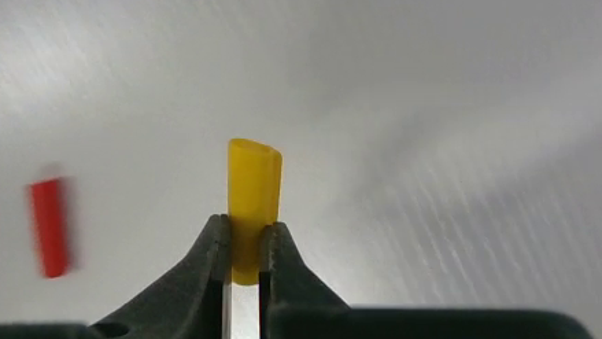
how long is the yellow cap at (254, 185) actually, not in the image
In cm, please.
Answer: 4 centimetres
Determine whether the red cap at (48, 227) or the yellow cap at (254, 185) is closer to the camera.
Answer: the yellow cap
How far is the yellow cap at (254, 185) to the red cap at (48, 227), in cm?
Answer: 12 centimetres
